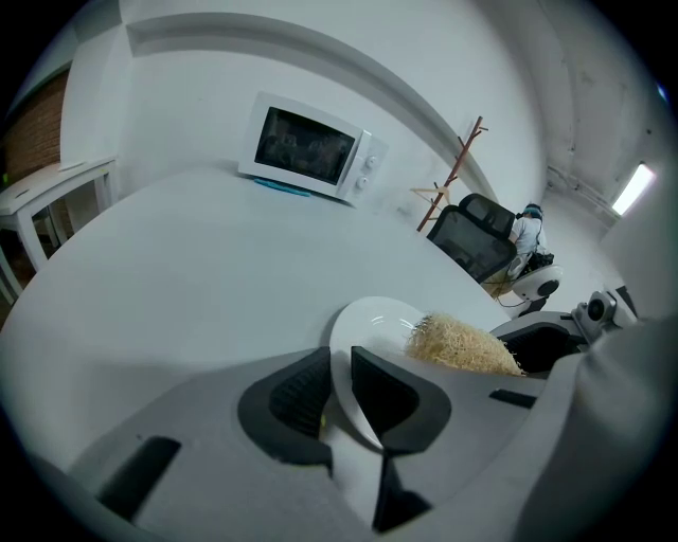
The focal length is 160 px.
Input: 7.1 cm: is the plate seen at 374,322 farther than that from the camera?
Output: yes
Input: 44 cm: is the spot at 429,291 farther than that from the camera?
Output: no
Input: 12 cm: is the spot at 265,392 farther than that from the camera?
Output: no
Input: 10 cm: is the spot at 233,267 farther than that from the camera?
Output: yes
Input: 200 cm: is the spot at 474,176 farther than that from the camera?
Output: no
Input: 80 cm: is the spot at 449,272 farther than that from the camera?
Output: no
